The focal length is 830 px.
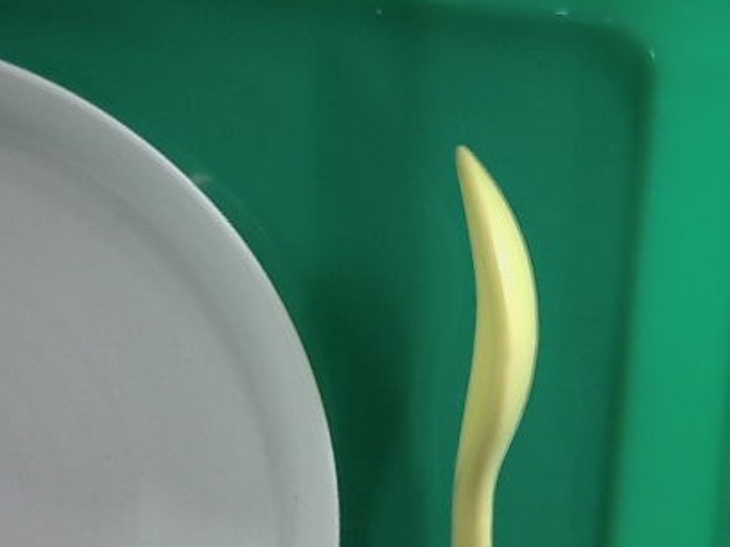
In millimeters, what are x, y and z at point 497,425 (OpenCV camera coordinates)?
(25, 28, 156)

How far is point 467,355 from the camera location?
0.609 feet

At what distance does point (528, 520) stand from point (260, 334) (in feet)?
0.25

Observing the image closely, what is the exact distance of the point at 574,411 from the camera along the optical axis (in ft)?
0.61

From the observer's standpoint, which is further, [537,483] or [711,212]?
[537,483]

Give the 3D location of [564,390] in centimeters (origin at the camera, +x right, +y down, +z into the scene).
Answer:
(4.5, 2.6, 18.7)

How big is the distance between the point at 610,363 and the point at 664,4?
7.9 cm

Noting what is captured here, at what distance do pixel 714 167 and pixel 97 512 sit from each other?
14.7 centimetres

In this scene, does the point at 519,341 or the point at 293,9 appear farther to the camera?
the point at 293,9

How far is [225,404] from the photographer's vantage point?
0.586ft

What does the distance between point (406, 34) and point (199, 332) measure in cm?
7.7

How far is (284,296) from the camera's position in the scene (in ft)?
0.60

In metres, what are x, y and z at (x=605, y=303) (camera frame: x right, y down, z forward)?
(0.054, 0.007, 0.185)

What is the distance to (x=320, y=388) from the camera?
186 mm

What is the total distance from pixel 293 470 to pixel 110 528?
4.1 cm

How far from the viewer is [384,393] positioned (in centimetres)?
18.6

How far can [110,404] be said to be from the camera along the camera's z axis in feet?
0.59

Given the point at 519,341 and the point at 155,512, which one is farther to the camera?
the point at 155,512

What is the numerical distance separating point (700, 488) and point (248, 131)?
4.69 inches

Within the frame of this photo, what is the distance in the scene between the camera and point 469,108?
0.18 meters

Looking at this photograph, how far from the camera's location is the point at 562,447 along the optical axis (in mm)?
188
